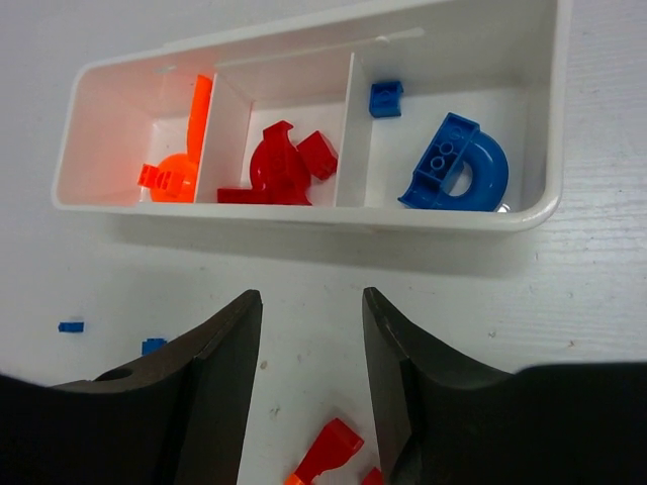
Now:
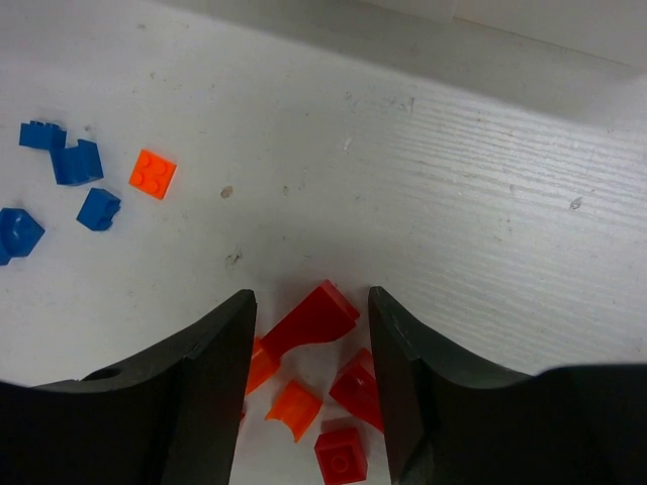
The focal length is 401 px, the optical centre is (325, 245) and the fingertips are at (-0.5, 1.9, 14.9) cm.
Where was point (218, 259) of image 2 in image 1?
[265, 412]
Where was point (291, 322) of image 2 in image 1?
[314, 454]
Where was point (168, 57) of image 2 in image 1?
[219, 284]
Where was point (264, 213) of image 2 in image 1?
[289, 376]
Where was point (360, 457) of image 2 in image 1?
out of view
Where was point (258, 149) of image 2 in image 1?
[278, 332]
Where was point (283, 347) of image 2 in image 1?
[311, 475]
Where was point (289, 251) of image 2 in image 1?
[309, 400]
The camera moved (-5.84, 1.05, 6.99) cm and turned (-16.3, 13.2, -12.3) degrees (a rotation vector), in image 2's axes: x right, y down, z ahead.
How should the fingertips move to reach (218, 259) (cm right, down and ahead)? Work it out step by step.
Same point in image 1: (265, 412)
Lens distortion: small
Without the rotation = (265, 412) rotated by (16.3, -13.2, 12.3) degrees = (150, 271)
Shift in x = 150 − 218 = -68 px
Pixels from centre = 150 − 325 = -175 px
Depth = (focal length × move right − pixels from centre × move ahead) / shift = (401 × (-5.84) − (-175) × 6.99) / (-68) = (-2341.84 − (-1223.25)) / (-68) = -1118.59 / (-68) = 16.4 cm
Right of the camera = (x − centre x) × depth / focal length = (218 − 325) × 16.4 / 401 = -4.4 cm
Down from the camera = (y − centre y) × depth / focal length = (259 − 245) × 16.4 / 401 = 0.6 cm
From the fingertips = (right, down, depth) − fingertips = (-4.4, 0.6, 16.4) − (-0.5, 1.9, 14.9) = (-3.9, -1.3, 1.5) cm
Is that point where the fingertips would close? no
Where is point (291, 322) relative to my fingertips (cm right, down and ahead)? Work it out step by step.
Same point in image 1: (314, 454)
Lens distortion: small
Without the rotation = (314, 454) rotated by (16.3, -13.2, 12.3) degrees = (194, 314)
Shift in x = 194 − 291 = -97 px
Pixels from centre = 194 − 325 = -131 px
Depth = (focal length × move right − pixels from centre × move ahead) / shift = (401 × (-5.84) − (-131) × 6.99) / (-97) = (-2341.84 − (-915.69)) / (-97) = -1426.15 / (-97) = 14.7 cm
Right of the camera = (x − centre x) × depth / focal length = (291 − 325) × 14.7 / 401 = -1.2 cm
Down from the camera = (y − centre y) × depth / focal length = (322 − 245) × 14.7 / 401 = 2.8 cm
From the fingertips = (right, down, depth) − fingertips = (-1.2, 2.8, 14.7) − (-0.5, 1.9, 14.9) = (-0.7, 0.9, -0.2) cm
Is that point where the fingertips would close? yes
